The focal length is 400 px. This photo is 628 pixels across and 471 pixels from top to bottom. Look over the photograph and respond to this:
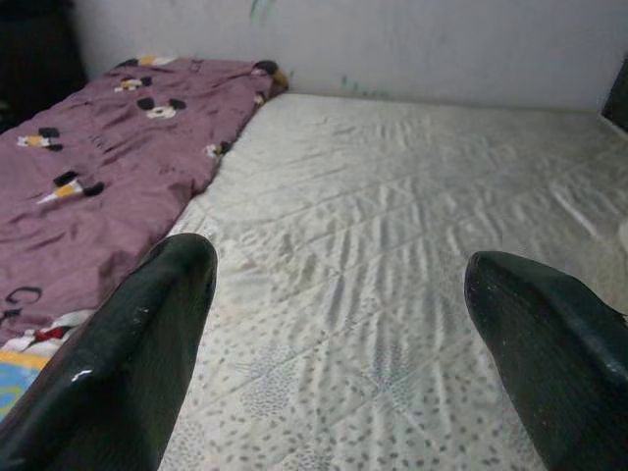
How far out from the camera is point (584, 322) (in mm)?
63

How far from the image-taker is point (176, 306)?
0.074 meters

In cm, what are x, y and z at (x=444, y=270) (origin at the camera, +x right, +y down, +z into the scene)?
(20.9, 5.6, 66.3)

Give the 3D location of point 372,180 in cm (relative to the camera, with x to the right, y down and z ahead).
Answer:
(12.2, -12.7, 90.8)

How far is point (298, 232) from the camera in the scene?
738mm

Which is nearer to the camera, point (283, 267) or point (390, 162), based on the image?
point (283, 267)

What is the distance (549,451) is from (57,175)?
102.0 centimetres

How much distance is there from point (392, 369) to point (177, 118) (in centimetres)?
92.5

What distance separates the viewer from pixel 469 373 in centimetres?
50.1

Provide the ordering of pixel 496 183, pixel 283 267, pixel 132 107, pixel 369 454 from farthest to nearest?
pixel 132 107 > pixel 496 183 > pixel 283 267 > pixel 369 454

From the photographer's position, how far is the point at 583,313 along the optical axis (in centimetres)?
6.5

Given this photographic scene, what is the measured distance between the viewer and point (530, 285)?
0.075m

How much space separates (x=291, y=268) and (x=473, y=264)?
565 millimetres

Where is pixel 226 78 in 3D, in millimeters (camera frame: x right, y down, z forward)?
(-305, -520, 1318)

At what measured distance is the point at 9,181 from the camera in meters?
0.848

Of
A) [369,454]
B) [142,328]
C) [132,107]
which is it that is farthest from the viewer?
[132,107]

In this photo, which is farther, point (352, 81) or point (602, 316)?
point (352, 81)

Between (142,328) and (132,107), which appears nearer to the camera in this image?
(142,328)

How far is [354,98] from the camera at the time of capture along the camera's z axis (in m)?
1.398

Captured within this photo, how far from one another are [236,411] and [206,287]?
40.8 cm

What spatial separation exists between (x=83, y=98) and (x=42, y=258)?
77.3cm

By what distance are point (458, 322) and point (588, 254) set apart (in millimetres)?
331

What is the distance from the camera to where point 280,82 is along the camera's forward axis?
4.488 ft
